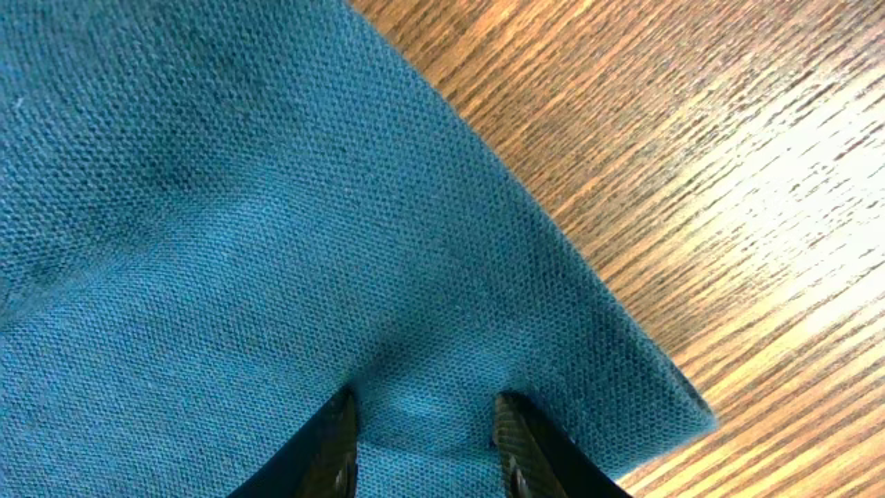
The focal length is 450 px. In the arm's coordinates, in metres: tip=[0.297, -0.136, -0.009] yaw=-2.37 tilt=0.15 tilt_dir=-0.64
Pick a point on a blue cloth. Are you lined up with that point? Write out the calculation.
Blue cloth: pixel (278, 241)
Where the gripper would land: (437, 410)
Gap right in the picture ≈ -0.031 m
Gap up in the picture ≈ 0.037 m
Picture right, in the arm's axes = (cos(yaw), sin(yaw)) = (cos(-2.37), sin(-2.37)) = (-0.717, -0.697)
Picture up, in the arm's axes = (-sin(yaw), cos(yaw)) = (0.697, -0.717)
Move = gap right * picture right + gap up * picture up = -0.031 * (-0.717, -0.697) + 0.037 * (0.697, -0.717) = (0.048, -0.005) m
Goal = tip + move = (0.297, -0.136) + (0.048, -0.005) = (0.345, -0.141) m
Distance to move = sqrt(0.048^2 + (-0.005)^2) = 0.048 m
Lined up (within 0.02 m)? 0.048 >= 0.02, so no
